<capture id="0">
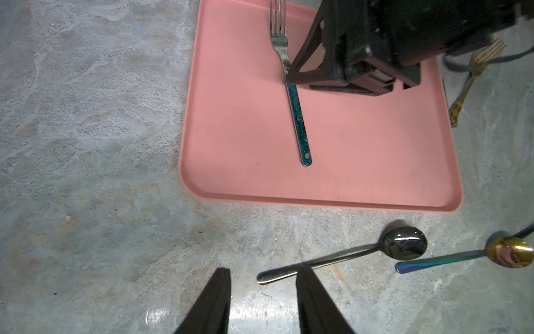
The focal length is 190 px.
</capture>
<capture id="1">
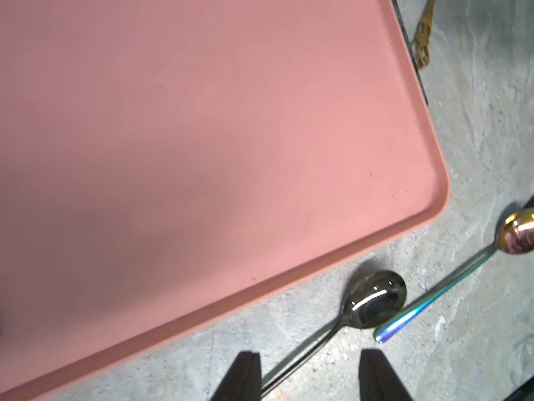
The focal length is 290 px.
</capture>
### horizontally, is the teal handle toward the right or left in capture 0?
right

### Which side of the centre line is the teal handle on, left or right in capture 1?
right

